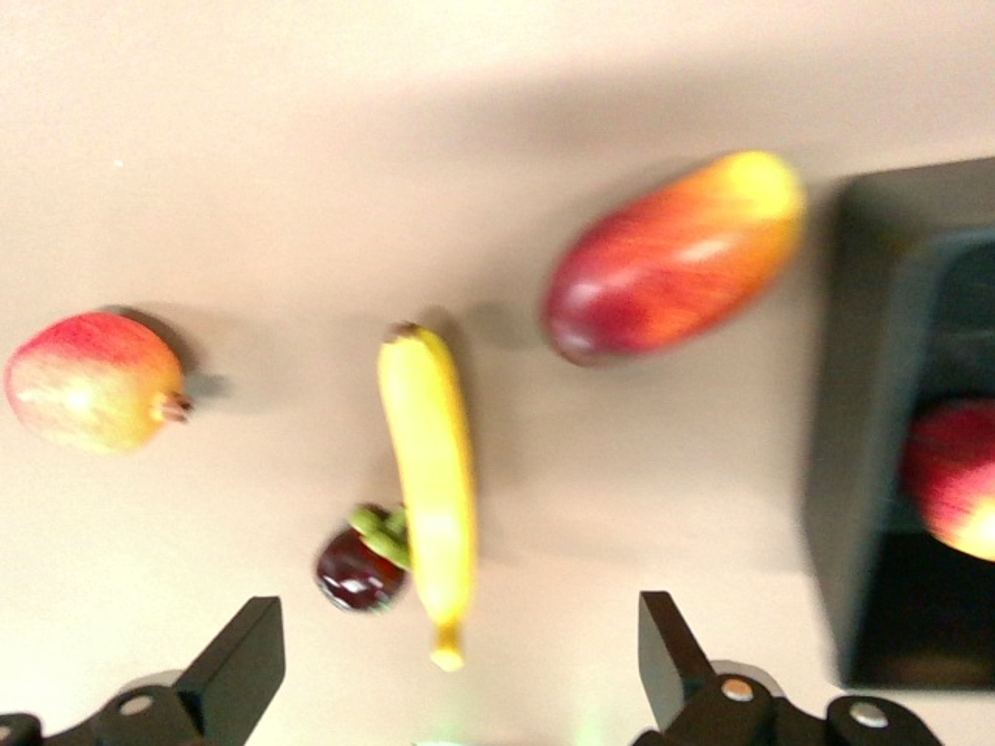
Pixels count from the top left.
What's the minimum gripper opening that fits around the long yellow banana?
a. 7.0 inches
b. 0.8 inches
c. 1.7 inches
d. 3.5 inches
c.
How far does the camera sit from the long yellow banana?
a. 13.3 inches
b. 8.0 inches
c. 4.8 inches
a.
